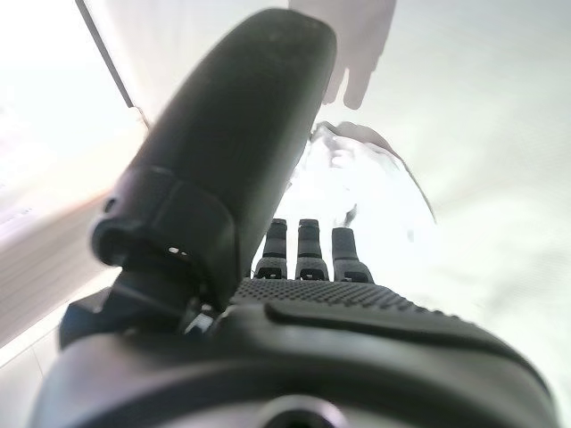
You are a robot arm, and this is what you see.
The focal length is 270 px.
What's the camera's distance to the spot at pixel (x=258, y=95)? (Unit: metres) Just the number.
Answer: 0.065
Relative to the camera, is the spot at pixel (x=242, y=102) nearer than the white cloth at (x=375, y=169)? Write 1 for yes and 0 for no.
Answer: 1
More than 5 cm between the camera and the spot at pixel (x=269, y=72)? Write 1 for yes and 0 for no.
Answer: 1
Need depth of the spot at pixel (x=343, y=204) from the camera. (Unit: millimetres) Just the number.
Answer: 340
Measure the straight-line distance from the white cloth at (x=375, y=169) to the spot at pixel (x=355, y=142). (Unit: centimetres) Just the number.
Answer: 4.0
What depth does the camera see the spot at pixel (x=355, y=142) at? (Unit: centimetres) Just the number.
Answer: 31.8
